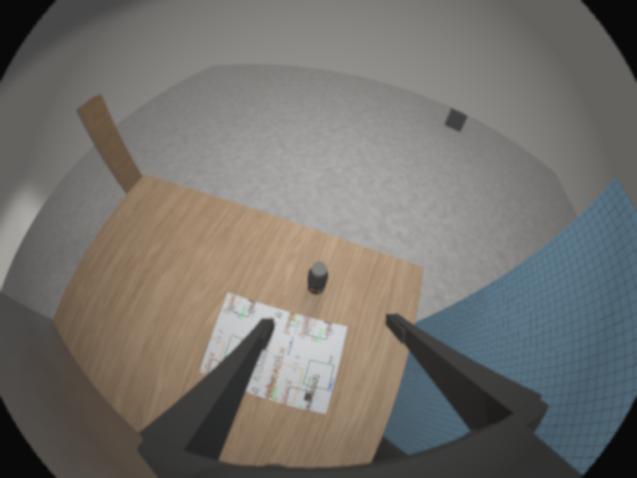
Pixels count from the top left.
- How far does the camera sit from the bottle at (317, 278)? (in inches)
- About 17.3 in
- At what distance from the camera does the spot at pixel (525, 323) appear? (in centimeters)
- About 32.5 cm
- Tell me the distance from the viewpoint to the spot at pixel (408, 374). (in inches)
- About 31.7 in
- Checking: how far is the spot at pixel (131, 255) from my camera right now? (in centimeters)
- About 51.8 cm
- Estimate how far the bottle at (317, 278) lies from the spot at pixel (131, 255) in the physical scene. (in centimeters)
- About 59.4 cm
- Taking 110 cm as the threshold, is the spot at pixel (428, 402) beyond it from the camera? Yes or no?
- No
